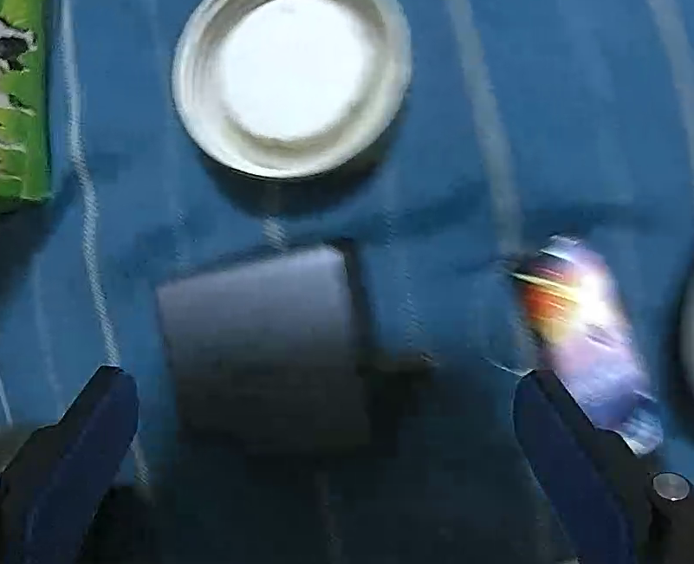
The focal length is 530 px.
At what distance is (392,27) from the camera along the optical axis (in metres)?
0.125

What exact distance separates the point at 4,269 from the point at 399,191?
13.3 cm

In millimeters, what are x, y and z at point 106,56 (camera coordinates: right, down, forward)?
(-74, -67, 139)

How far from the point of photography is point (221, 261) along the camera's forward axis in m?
0.140

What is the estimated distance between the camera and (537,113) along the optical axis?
12.2cm

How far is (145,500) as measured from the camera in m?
0.157

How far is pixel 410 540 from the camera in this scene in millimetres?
144

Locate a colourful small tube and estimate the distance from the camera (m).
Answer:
(589, 334), 0.123 m

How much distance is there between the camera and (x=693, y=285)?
0.399ft

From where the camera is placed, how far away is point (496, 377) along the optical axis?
0.440ft

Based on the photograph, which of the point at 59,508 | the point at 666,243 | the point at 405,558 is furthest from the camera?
the point at 405,558

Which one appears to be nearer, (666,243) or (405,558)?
(666,243)

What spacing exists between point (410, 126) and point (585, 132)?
45 mm

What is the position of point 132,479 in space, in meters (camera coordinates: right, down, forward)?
(-0.069, 0.067, 0.157)

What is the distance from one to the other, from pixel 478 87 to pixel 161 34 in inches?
3.61

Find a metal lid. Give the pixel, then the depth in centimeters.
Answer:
(290, 66), 13.2 centimeters

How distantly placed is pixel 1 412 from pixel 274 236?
127 mm

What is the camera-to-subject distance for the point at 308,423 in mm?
138

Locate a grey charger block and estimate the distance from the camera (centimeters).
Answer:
[260,334], 13.8 centimeters
